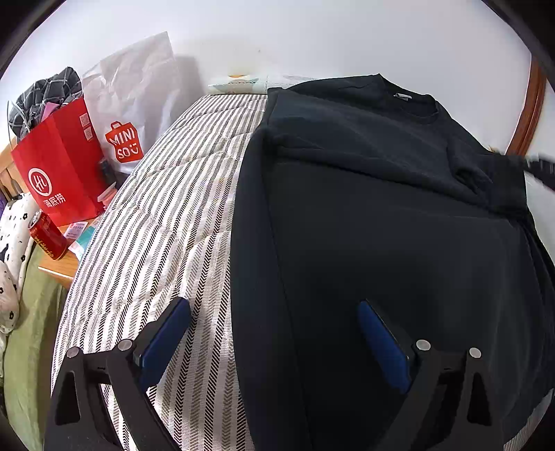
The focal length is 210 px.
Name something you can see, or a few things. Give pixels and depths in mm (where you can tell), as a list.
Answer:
- white MINISO bag (131, 103): 257 mm
- red can (48, 236)
- black sweatshirt (381, 226): 142 mm
- red paper bag (58, 166)
- striped bedcover (166, 226): 143 mm

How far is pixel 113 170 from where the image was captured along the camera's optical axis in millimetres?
353

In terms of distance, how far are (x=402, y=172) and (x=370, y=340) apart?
16.0 centimetres

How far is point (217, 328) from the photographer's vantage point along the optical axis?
0.338 feet

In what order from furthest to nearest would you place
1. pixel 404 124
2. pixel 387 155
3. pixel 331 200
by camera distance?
pixel 404 124 > pixel 387 155 > pixel 331 200

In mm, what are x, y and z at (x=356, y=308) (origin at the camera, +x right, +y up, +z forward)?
(46, -39, 108)

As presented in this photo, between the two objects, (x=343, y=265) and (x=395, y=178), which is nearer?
(x=343, y=265)

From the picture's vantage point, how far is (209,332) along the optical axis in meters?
0.101

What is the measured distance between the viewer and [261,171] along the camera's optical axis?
0.496 ft

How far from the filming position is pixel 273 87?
0.312 metres

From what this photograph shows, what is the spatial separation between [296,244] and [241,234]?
35 millimetres

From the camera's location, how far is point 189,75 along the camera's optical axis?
1.038 ft

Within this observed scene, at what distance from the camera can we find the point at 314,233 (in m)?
0.137

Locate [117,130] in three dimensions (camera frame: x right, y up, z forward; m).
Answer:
(-0.307, 0.213, 0.289)

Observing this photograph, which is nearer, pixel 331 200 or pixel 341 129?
pixel 331 200

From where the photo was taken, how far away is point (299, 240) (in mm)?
133

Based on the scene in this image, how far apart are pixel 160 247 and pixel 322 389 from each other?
0.132 meters

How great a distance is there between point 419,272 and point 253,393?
0.417 feet
